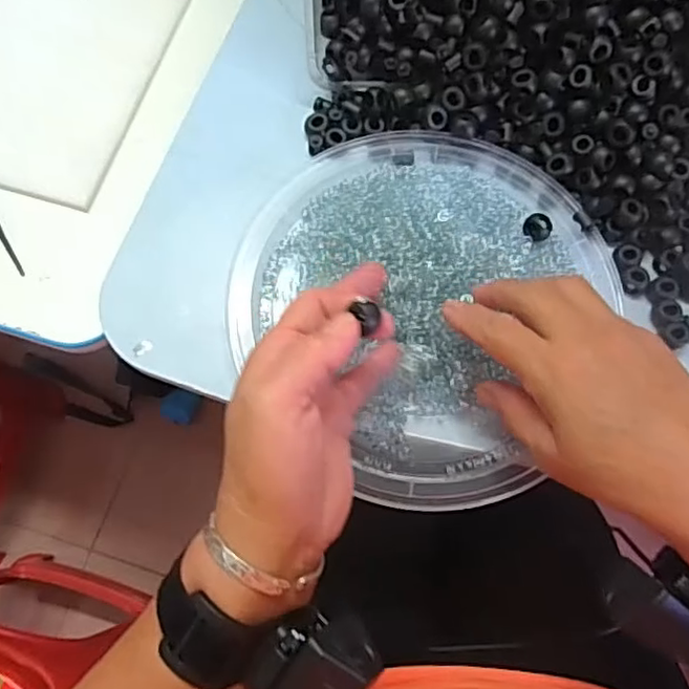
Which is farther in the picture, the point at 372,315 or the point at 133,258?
the point at 133,258

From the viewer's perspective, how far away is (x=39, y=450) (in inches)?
43.78

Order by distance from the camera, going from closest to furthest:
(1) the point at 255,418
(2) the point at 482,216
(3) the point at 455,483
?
1. (1) the point at 255,418
2. (3) the point at 455,483
3. (2) the point at 482,216

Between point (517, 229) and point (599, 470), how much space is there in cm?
17.8

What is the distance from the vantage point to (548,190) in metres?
0.427

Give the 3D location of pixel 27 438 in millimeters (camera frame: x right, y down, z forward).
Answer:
(-549, 164, 1111)

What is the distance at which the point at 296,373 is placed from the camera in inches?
10.51

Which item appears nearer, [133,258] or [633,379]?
[633,379]

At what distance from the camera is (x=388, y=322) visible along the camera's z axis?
0.301 m

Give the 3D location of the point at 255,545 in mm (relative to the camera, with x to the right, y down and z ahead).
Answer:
(-37, 84, 267)

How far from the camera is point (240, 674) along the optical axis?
282 mm

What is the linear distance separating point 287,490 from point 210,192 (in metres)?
0.234

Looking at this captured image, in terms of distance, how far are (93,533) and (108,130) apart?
0.774 m

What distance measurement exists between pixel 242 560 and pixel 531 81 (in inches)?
13.22

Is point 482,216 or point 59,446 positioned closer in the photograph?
point 482,216

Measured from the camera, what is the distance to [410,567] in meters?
0.530

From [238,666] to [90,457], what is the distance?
92.6 centimetres

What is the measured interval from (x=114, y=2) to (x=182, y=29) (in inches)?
2.44

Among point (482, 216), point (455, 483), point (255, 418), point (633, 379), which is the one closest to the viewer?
point (255, 418)

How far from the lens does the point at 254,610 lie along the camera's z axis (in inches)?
10.78

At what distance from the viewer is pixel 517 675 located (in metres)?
0.390

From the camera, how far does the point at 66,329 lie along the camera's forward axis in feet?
1.593

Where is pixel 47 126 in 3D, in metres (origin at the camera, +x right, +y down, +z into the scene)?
(-0.238, -0.175, 0.515)
